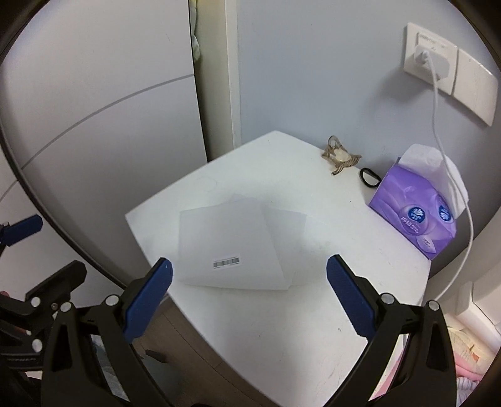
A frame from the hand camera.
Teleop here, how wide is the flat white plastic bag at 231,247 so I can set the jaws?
16.7cm
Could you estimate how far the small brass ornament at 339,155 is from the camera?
27.5cm
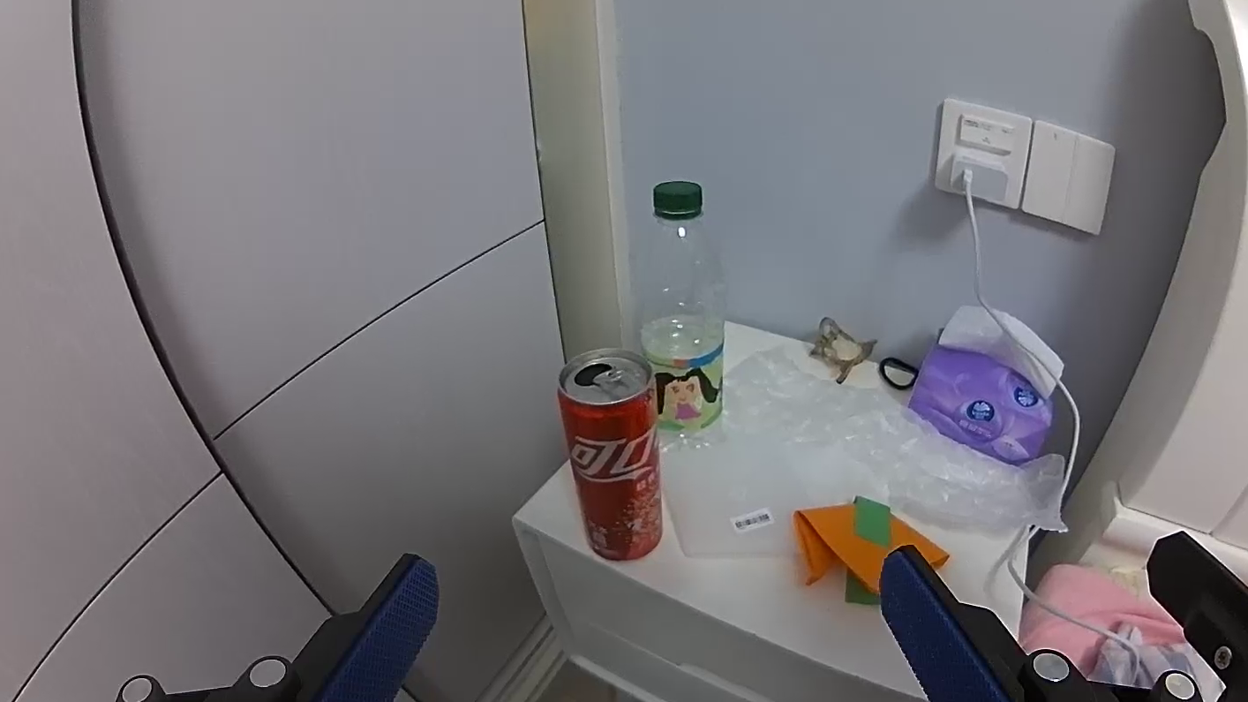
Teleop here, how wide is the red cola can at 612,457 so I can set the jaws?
5.3cm
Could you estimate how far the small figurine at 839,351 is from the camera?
52.0cm
